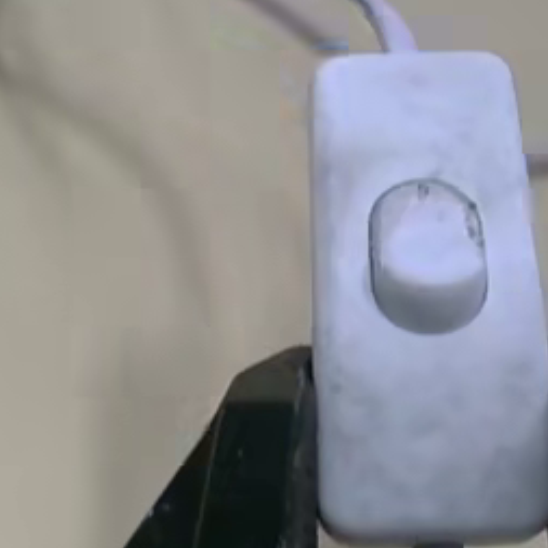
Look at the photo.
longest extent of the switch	16 millimetres
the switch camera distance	86 millimetres
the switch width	11 millimetres
